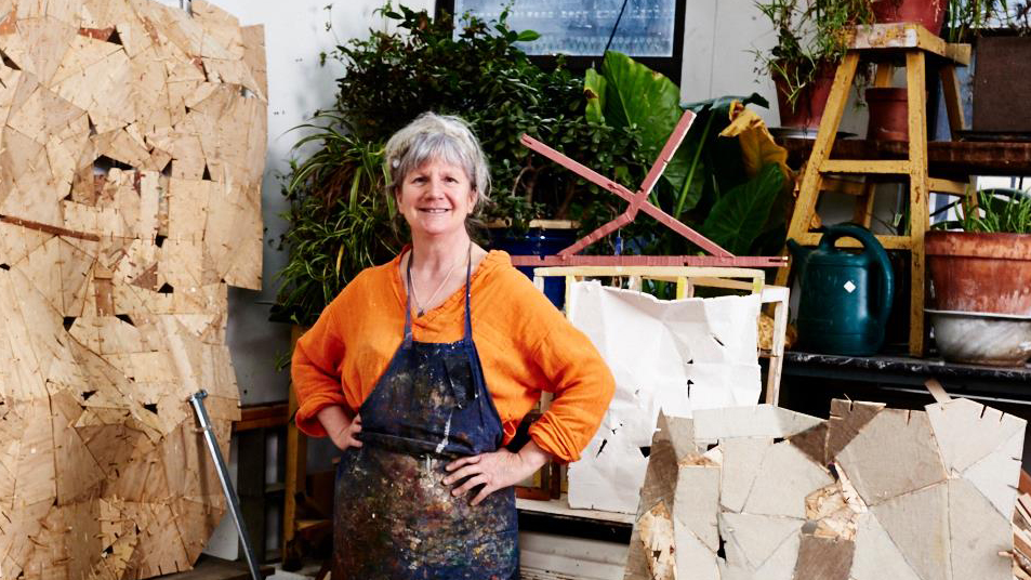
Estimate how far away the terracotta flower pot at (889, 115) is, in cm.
378.1
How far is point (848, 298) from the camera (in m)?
3.576
